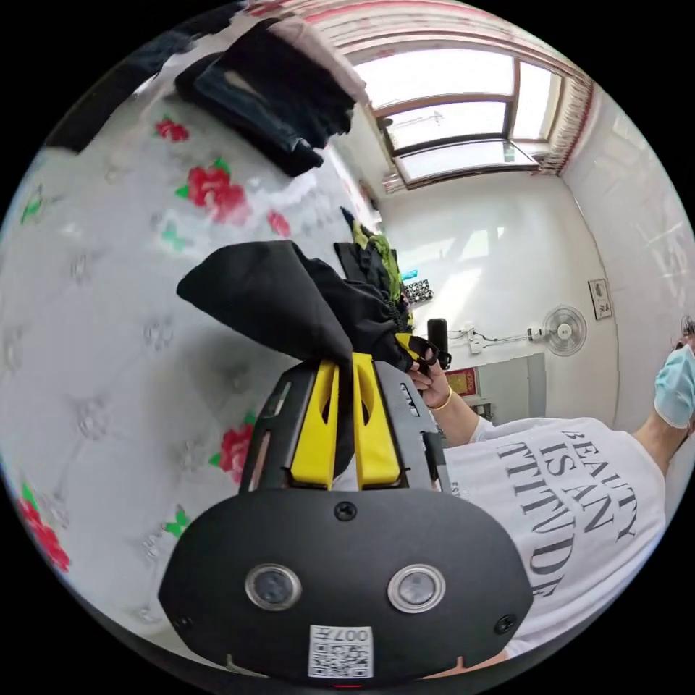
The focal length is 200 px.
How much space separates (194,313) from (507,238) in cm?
280.8

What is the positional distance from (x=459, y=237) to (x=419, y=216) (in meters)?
0.566

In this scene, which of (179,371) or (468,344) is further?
(468,344)

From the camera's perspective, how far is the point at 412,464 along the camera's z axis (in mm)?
63

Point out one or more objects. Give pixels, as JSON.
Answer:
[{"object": "floral bedspread", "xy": [108, 305]}, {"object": "black pants", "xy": [290, 305]}]

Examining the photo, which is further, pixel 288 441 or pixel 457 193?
pixel 457 193

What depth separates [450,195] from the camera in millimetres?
1893

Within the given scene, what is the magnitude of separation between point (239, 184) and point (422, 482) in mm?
495

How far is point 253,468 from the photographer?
0.200 feet

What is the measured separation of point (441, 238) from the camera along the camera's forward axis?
2.074 metres

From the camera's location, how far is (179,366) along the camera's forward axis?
168 mm

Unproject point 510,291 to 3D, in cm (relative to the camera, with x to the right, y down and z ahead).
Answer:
(177.5, -68.9, 180.1)

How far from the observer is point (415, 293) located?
2.297 metres

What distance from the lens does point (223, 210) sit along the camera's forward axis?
24.3 cm

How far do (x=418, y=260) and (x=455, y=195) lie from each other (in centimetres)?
100.9

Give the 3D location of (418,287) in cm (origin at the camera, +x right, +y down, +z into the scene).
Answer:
(78.7, -77.7, 227.4)

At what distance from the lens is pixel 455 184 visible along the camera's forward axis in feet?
5.995

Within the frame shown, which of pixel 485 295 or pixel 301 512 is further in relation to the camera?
pixel 485 295
